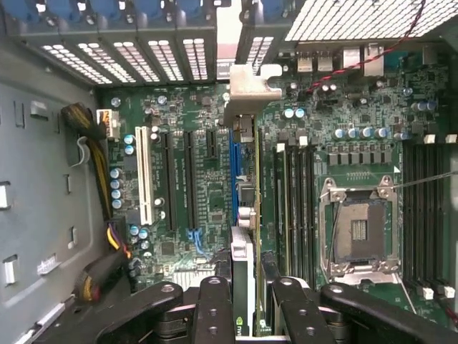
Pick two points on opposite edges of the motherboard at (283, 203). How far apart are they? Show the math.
Physical span ≈ 31.1 cm
Opposite edges: (116, 215), (443, 193)
Apparent span = sqrt((443 - 116)^2 + (215 - 193)^2) = 328 px
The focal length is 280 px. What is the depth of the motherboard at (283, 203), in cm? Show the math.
Depth = focal length * physical span / apparent span = 280 * 31.1 / 328 = 26.5 cm
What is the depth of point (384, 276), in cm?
26.3
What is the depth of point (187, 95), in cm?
25.6
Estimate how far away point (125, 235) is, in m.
0.253
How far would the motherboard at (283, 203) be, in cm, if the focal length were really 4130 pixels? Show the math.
Depth = focal length * physical span / apparent span = 4130 * 31.1 / 328 = 391.6 cm
